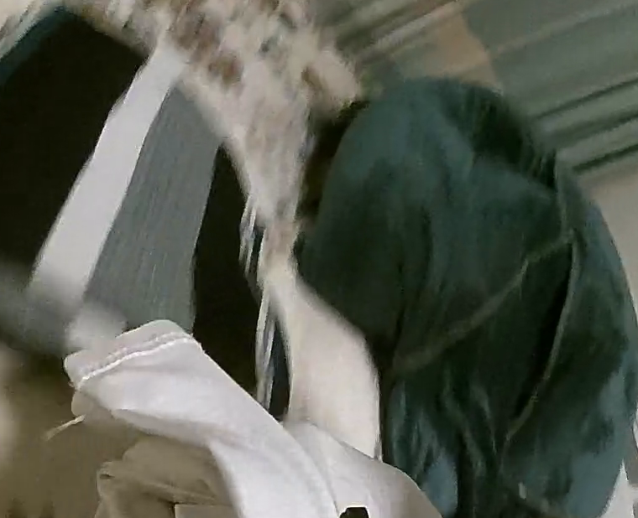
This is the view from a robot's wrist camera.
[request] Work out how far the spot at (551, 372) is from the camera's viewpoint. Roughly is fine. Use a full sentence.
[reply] The distance between the lens and the spot at (551, 372) is 74 centimeters.
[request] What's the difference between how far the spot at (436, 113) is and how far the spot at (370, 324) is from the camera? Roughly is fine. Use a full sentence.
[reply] Seen from the camera, the spot at (436, 113) lies further off than the spot at (370, 324) by about 14 centimeters.
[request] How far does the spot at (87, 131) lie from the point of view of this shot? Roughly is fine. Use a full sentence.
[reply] The distance between the lens and the spot at (87, 131) is 32 centimeters.
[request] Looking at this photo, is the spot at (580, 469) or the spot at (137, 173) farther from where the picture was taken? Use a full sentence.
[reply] Comparing how far the spot at (580, 469) and the spot at (137, 173) are from the camera, the farther is the spot at (580, 469).
